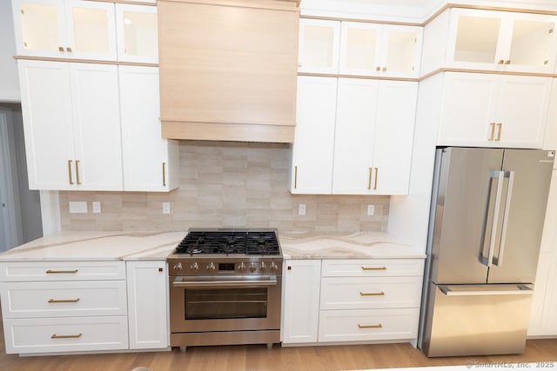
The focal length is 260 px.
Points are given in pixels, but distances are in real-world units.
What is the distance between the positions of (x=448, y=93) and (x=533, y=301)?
1.96 m

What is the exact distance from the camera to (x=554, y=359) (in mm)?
2193

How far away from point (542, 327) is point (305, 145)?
267 centimetres

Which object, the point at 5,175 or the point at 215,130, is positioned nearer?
the point at 215,130

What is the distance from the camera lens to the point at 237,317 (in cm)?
210

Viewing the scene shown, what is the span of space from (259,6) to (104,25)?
129 cm

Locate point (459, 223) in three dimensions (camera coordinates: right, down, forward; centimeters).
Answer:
(139, 29, 199)

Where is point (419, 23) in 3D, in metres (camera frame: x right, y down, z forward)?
(1.21, -1.38, 2.21)

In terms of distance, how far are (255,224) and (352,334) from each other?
1.31m

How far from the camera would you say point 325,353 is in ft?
7.18

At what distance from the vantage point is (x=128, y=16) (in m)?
2.07

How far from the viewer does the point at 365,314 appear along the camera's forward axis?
7.22 feet

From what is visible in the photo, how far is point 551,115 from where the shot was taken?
2.06 metres

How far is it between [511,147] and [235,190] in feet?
7.83

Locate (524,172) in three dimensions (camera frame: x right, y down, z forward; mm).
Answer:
(1864, -99, 1965)

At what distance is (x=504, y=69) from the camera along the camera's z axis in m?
1.99

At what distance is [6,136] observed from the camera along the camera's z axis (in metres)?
3.14

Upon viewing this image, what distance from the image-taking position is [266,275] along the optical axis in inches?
81.3

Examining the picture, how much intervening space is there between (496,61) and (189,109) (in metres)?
2.42

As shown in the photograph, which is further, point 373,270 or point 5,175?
point 5,175
